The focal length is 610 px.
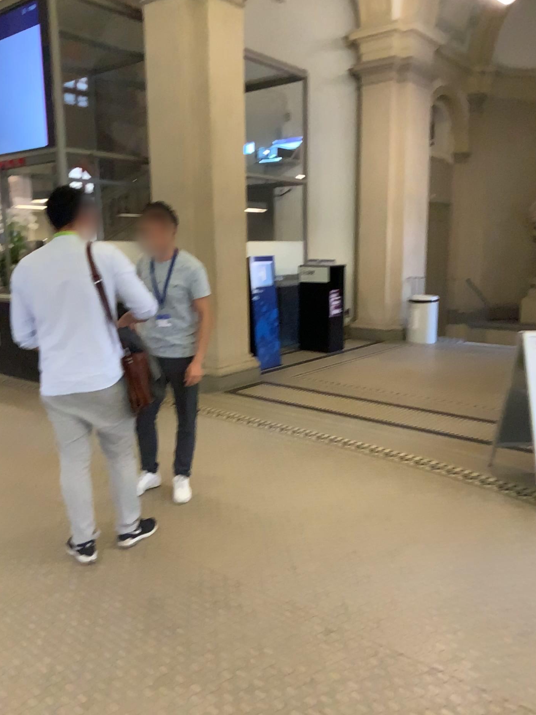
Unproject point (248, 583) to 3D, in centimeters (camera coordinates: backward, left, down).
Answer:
(-280, 9, 103)

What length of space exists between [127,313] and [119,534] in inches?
45.1

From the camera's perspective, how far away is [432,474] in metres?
4.08

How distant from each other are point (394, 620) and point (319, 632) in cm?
32

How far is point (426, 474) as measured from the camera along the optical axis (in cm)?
408

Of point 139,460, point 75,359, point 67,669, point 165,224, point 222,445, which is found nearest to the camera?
point 67,669

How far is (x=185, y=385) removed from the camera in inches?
142

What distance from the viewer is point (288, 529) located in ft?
11.0

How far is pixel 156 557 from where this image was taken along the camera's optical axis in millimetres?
3032

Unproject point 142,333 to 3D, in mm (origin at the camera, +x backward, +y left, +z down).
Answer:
(-3347, 692, -131)

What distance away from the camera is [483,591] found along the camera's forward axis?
272 cm

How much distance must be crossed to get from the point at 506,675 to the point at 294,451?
249 cm

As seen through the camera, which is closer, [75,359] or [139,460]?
[75,359]

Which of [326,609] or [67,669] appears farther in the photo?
[326,609]

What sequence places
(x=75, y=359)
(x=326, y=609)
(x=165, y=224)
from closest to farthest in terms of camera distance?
(x=326, y=609), (x=75, y=359), (x=165, y=224)

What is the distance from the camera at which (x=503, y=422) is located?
4392 mm

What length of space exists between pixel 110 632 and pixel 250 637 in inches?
22.4

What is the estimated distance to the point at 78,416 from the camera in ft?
9.40

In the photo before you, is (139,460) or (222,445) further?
(222,445)

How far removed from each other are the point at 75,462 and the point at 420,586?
172cm

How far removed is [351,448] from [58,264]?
8.66 feet

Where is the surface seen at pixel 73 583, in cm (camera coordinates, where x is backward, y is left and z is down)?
(-282, 90, 104)

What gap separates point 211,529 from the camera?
334 cm
